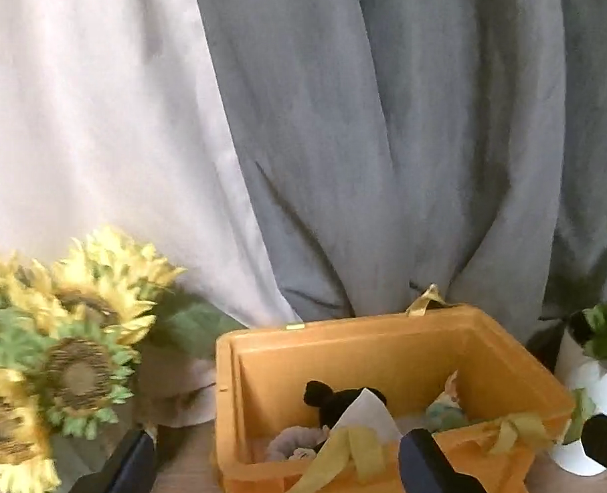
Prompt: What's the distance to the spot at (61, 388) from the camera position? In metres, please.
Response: Roughly 0.201 m.

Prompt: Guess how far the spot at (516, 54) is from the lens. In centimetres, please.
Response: Roughly 31.8 cm.

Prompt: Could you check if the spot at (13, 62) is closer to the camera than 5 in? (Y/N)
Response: N.

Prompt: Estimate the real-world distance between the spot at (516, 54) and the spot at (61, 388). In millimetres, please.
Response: Roughly 446 mm.

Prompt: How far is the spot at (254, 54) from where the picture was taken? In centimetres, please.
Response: Roughly 35.6 cm.

